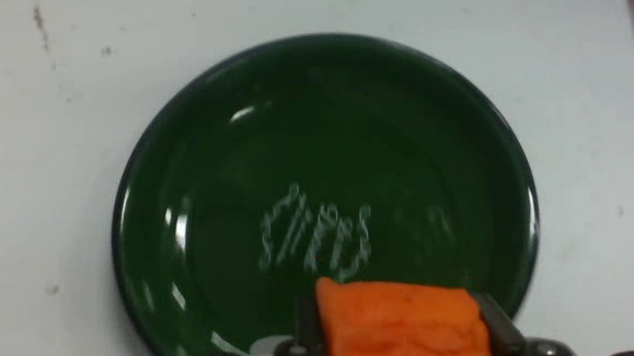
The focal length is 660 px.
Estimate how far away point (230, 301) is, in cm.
35.3
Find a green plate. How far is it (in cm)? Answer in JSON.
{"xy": [341, 157], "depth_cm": 37.3}
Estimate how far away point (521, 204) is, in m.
0.328
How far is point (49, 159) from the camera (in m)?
0.402
